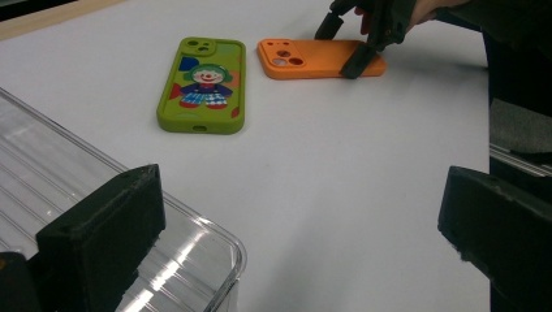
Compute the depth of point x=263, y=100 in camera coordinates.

Approximately 288 mm.

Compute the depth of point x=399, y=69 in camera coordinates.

Approximately 368 mm.

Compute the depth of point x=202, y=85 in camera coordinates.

Approximately 274 mm.

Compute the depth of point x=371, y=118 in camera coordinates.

Approximately 290 mm.

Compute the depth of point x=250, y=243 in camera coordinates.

Approximately 184 mm.

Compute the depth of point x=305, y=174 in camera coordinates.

Approximately 229 mm.

